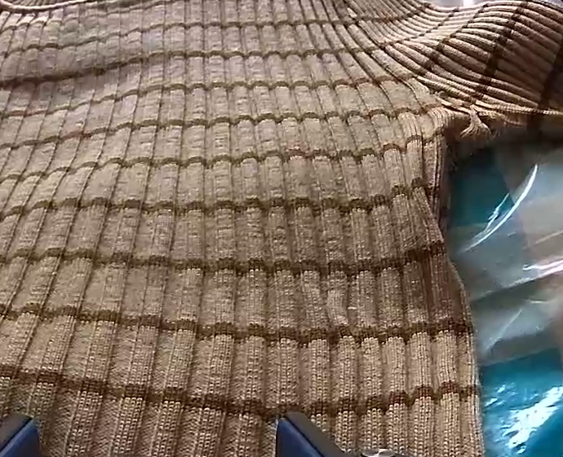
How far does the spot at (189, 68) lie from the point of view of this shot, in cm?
Looks like 29.9 cm.
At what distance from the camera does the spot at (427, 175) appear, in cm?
Depth: 22.2 cm.
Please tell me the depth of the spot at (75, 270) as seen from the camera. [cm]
I'd estimate 20.1 cm.
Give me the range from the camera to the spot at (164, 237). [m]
Roughly 0.214 m.
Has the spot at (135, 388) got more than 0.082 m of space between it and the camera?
yes
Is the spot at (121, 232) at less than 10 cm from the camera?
no
